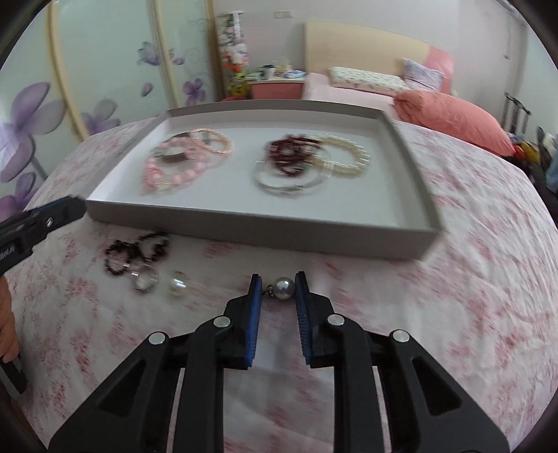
Looking through the camera, the grey tray at pixel (244,223) is about 0.126 m away.
Point (133,299) has a depth from the camera of 0.123 m.
The scene depth at the pearl earring at pixel (178,284) is 0.121 m.
